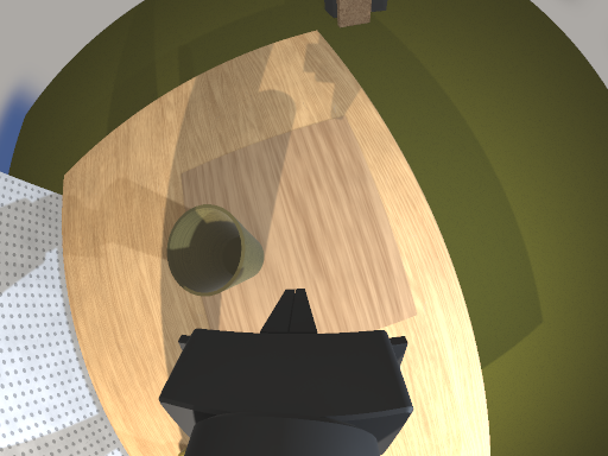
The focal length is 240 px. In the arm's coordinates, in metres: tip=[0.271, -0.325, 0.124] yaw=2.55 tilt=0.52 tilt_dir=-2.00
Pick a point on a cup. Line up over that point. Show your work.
Cup: at (211, 251)
Spot straight below the gripper: (310, 285)
Offset right in the picture: about -0.105 m
Offset up in the picture: about 0.037 m
Picture right, in the arm's axes = (cos(yaw), sin(yaw)) = (cos(2.55), sin(2.55)) = (-0.830, 0.558)
Picture up, in the arm's axes = (-sin(yaw), cos(yaw)) = (-0.558, -0.830)
Move = offset right * picture right + offset up * picture up = -0.105 * (-0.830, 0.558) + 0.037 * (-0.558, -0.830) = (0.067, -0.089) m
Target = tip + move = (0.271, -0.325) + (0.067, -0.089) = (0.338, -0.414) m
Length of the move = sqrt(0.067^2 + (-0.089)^2) = 0.111 m
Lined up already (within 0.02 m)? 0.111 >= 0.02, so no
